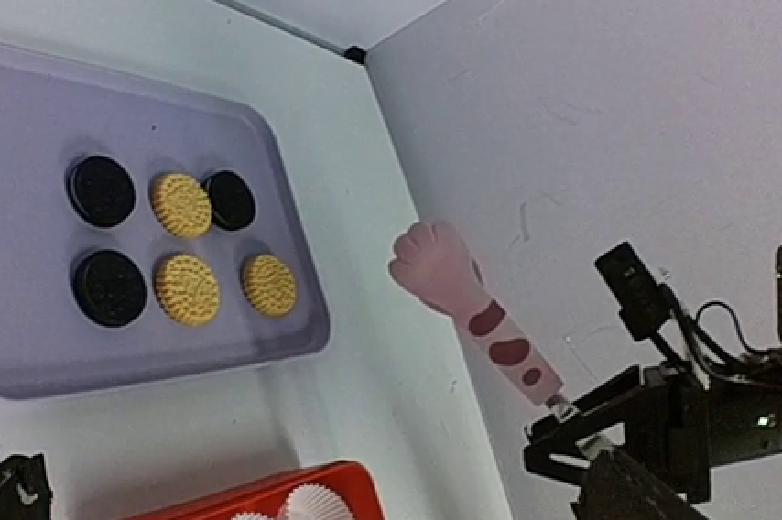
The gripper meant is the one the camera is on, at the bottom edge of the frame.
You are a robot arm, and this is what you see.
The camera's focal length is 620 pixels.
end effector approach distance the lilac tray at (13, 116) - 27.7 cm
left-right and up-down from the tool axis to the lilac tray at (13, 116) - 18.9 cm to the left, then 2.9 cm down
